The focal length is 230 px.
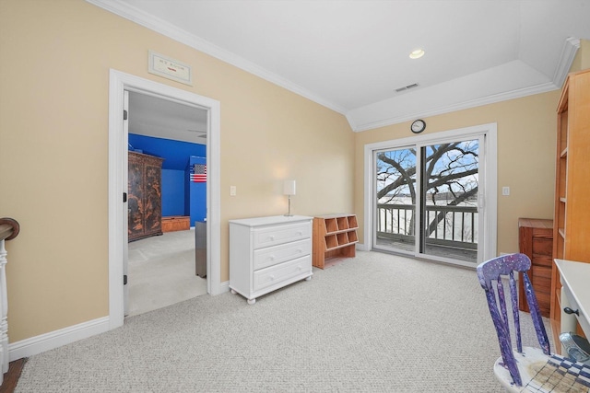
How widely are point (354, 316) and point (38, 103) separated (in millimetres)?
2936

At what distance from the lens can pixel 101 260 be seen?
184cm

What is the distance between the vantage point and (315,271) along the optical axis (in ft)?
10.6

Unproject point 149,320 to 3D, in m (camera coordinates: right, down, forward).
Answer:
(-1.26, 1.08, 1.99)

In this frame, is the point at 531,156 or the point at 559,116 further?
the point at 531,156

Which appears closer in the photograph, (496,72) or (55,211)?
(55,211)

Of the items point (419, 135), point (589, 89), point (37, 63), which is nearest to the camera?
point (589, 89)

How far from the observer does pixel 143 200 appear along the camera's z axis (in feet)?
18.1

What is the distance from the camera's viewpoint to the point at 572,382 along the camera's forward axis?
0.86 metres

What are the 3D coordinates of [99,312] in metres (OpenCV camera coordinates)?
(-1.56, 0.93, 1.83)

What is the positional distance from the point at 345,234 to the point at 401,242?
154 centimetres

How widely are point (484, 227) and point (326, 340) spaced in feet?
9.67

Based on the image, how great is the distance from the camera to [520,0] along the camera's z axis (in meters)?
1.83

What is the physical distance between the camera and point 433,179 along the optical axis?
12.9 feet

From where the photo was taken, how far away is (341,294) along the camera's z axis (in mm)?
2508

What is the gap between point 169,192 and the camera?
6.96 m

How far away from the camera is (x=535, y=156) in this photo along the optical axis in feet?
9.37

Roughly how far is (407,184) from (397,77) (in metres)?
1.98

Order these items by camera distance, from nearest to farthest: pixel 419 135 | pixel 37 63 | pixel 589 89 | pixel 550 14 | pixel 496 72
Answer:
pixel 589 89, pixel 37 63, pixel 550 14, pixel 496 72, pixel 419 135

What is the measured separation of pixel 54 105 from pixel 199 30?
4.49ft

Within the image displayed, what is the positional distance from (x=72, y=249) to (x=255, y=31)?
2435 millimetres

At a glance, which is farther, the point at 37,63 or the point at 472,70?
the point at 472,70

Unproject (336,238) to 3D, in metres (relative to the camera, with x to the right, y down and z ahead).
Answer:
(0.66, 0.68, 3.69)
